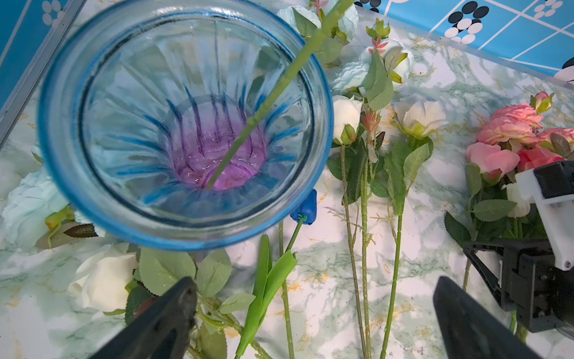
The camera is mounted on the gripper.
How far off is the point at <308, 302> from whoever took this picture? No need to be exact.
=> 0.30 metres
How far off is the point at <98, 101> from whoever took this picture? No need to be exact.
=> 0.10 metres
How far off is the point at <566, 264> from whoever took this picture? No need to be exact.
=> 0.21 metres
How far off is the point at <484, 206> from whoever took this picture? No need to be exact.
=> 0.32 metres
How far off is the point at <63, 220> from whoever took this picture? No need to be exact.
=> 0.24 metres
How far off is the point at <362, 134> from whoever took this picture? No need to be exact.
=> 0.32 metres
